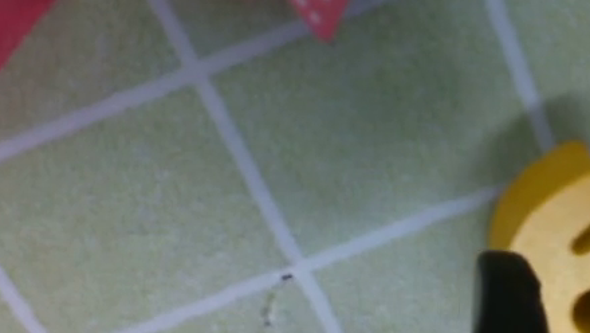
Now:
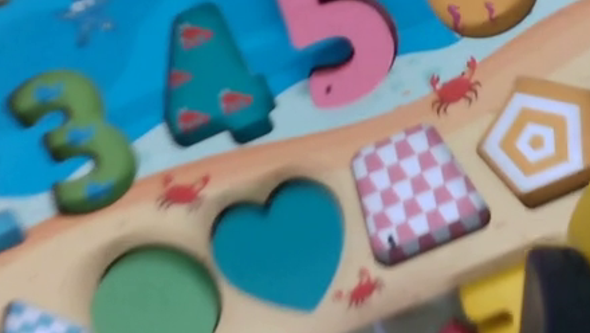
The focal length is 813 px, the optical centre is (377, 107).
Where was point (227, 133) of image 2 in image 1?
out of view
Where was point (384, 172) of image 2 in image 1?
out of view
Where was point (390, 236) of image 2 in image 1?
out of view
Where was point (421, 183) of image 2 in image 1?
out of view
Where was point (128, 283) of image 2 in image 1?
out of view
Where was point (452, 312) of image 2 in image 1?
out of view
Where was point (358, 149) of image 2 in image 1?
out of view
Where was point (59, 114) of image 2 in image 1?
out of view
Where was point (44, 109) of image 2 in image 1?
out of view
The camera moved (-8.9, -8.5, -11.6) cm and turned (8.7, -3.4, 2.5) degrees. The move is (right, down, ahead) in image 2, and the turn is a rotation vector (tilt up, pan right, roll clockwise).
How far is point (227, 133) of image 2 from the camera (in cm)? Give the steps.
Match in image 1: out of view, so can't triangulate
Estimated depth ≈ 21.6 cm
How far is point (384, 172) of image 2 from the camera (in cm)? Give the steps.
Match in image 1: out of view, so can't triangulate
Estimated depth ≈ 22.0 cm
